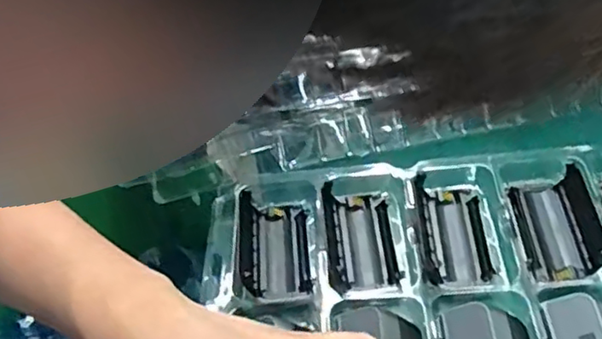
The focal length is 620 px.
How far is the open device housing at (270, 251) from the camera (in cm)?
39.6
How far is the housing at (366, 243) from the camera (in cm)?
39.3
